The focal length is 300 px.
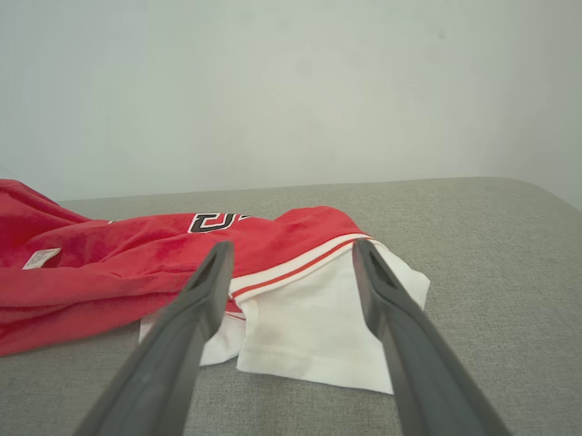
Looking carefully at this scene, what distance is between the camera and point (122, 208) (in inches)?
17.80

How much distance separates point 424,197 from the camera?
0.407 metres

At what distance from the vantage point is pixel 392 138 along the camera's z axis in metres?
0.621

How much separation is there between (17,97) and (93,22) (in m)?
0.247

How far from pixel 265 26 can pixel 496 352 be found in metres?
0.596

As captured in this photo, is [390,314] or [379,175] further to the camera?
[379,175]

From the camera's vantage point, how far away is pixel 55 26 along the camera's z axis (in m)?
0.578

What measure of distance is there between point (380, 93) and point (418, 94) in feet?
0.239

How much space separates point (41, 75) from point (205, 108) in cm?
33.6

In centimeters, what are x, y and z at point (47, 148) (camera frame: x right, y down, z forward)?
(-54.7, -15.6, 68.7)

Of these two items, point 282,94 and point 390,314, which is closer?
point 390,314

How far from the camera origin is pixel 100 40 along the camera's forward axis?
583 mm

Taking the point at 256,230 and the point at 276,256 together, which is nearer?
the point at 276,256

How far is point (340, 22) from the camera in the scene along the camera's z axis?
541 mm

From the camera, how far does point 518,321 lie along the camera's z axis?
213 mm

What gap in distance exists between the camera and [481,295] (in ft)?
0.783

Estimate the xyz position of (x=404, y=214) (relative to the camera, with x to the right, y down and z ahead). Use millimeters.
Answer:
(140, -4, 361)

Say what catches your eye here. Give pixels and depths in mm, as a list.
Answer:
- sleeve (309, 327): 203 mm
